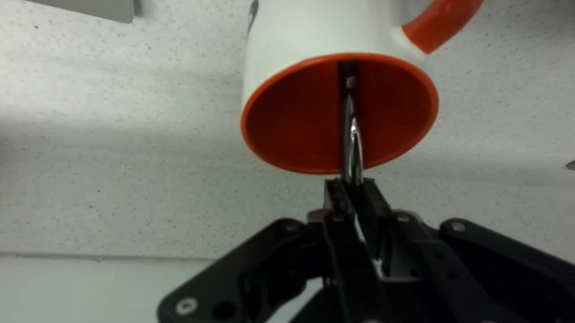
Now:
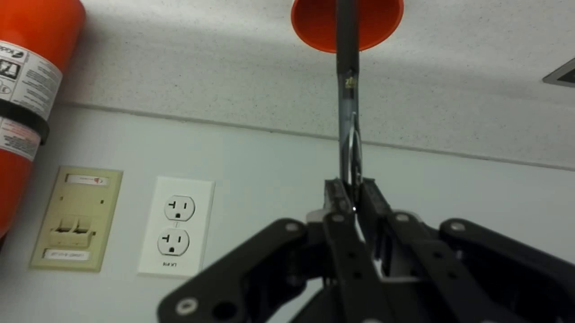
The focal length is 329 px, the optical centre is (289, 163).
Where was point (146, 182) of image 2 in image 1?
out of view
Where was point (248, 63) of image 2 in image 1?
[197, 166]
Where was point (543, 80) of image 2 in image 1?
[567, 166]
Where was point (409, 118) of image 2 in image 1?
hidden
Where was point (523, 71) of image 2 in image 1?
[545, 158]
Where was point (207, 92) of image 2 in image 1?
[137, 212]
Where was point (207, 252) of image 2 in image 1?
out of view
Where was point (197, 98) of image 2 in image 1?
[122, 223]
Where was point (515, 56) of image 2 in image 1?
[538, 142]
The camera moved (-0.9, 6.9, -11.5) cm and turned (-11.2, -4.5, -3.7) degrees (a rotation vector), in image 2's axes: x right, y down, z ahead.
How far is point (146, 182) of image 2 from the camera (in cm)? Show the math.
Match in image 1: out of view, so can't triangulate
Depth by eye: about 39.0 cm
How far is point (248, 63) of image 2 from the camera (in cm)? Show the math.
Match in image 1: (197, 166)
Lens distortion: small
Without the rotation = (197, 166) rotated by (11.2, 4.5, 3.7) degrees = (225, 96)
Parallax in y = 96 - 63 = 33 px
Pixels from centre = 96 - 163 = -67 px
Depth = (focal length * move down - pixels from centre * move ahead) / parallax = (329 * 6.9 - (-67) * (-11.5)) / 33 = (2270.1 - 770.5) / 33 = 1499.6 / 33 = 45.4 cm
